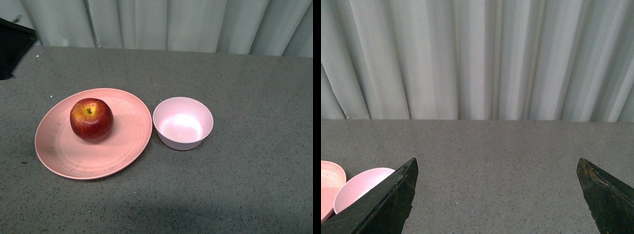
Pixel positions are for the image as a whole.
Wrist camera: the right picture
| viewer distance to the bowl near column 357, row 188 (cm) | 40.0 |
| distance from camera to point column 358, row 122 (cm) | 67.7 |
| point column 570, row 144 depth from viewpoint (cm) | 58.0 |
